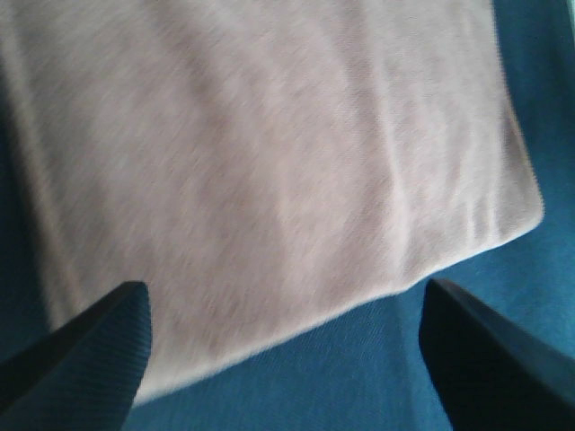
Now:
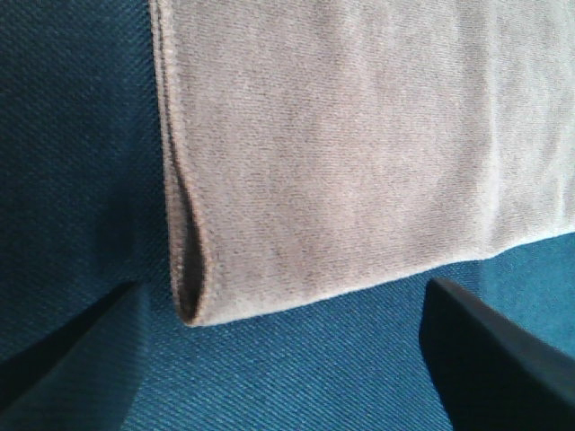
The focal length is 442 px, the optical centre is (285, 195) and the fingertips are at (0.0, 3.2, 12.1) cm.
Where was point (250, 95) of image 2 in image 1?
[128, 170]
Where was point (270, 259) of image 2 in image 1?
[169, 328]
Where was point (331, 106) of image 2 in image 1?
[222, 168]
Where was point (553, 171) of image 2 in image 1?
[460, 195]
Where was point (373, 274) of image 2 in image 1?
[285, 329]
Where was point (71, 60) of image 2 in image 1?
out of view
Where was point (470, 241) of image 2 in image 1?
[382, 277]
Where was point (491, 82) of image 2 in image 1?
[385, 122]
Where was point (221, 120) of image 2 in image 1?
[98, 198]
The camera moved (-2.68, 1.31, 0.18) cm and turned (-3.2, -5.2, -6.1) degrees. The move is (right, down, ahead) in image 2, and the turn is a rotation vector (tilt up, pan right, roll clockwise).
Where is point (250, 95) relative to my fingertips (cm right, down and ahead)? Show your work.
Match in image 1: (128, 170)
Lens distortion: small
Corrected for the turn = (128, 170) rotated by (3.2, 5.2, 6.1) degrees = (176, 132)
Parallax in x = 176 - 250 = -74 px
Pixels from centre = 176 - 285 = -109 px
Depth = (focal length × move right - pixels from centre × move ahead) / parallax = (442 × (-2.68) - (-109) × 0.18) / (-74) = (-1184.56 - (-19.62)) / (-74) = -1164.94 / (-74) = 15.7 cm
Right of the camera = (x - centre x) × depth / focal length = (250 - 285) × 15.7 / 442 = -1.2 cm
Down from the camera = (y - centre y) × depth / focal length = (95 - 195) × 15.7 / 442 = -3.6 cm
From the fingertips = (right, down, depth) - fingertips = (-1.2, -3.6, 15.7) - (0.0, 3.2, 12.1) = (-1.2, -6.8, 3.6) cm
Between the fingers? no
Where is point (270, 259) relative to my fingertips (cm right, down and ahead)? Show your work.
Match in image 1: (169, 328)
Lens distortion: small
Corrected for the turn = (169, 328) rotated by (3.2, 5.2, 6.1) degrees = (201, 289)
Parallax in x = 201 - 270 = -69 px
Pixels from centre = 201 - 285 = -84 px
Depth = (focal length × move right - pixels from centre × move ahead) / parallax = (442 × (-2.68) - (-84) × 0.18) / (-69) = (-1184.56 - (-15.12)) / (-69) = -1169.44 / (-69) = 16.9 cm
Right of the camera = (x - centre x) × depth / focal length = (270 - 285) × 16.9 / 442 = -0.6 cm
Down from the camera = (y - centre y) × depth / focal length = (259 - 195) × 16.9 / 442 = 2.4 cm
From the fingertips = (right, down, depth) - fingertips = (-0.6, 2.4, 16.9) - (0.0, 3.2, 12.1) = (-0.6, -0.8, 4.8) cm
Between the fingers? no
